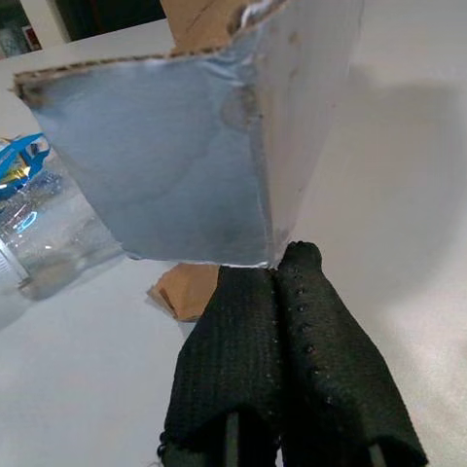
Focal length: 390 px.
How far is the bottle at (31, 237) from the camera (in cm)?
17.8
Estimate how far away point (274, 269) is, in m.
0.08
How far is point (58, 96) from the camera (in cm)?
5.4
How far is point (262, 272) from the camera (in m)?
0.08
